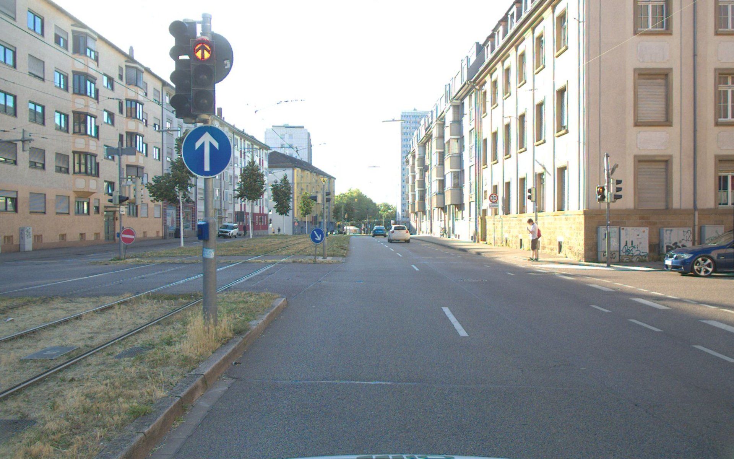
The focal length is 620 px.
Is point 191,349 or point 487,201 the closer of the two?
point 191,349

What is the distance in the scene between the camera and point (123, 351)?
705 cm

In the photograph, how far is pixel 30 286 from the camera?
49.2 feet

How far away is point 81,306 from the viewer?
11.4 m

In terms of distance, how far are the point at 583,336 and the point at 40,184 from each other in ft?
131

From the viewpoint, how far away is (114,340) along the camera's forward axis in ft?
25.2

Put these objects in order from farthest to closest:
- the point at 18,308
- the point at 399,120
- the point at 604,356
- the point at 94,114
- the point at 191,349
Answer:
1. the point at 94,114
2. the point at 399,120
3. the point at 18,308
4. the point at 604,356
5. the point at 191,349

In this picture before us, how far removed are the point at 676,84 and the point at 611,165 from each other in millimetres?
4116

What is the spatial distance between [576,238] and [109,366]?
74.7ft

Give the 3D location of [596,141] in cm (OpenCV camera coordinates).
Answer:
(915, -328, 2522)

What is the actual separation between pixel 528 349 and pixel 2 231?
36628 mm

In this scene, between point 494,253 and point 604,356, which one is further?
point 494,253

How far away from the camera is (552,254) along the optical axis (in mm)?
28499

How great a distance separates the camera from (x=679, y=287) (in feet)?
49.6

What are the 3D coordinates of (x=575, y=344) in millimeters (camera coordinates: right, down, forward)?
(2657, 1485, 8116)

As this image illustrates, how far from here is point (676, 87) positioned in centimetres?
2524

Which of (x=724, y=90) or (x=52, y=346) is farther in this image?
(x=724, y=90)

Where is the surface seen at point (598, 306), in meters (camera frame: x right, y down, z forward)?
(4.32, 1.48, 11.84)

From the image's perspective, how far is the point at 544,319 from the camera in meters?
10.3

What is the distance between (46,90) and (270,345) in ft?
132

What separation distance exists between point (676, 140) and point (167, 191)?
27.9 meters

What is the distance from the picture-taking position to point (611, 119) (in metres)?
25.2

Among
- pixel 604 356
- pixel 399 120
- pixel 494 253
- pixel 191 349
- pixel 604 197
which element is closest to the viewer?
pixel 191 349
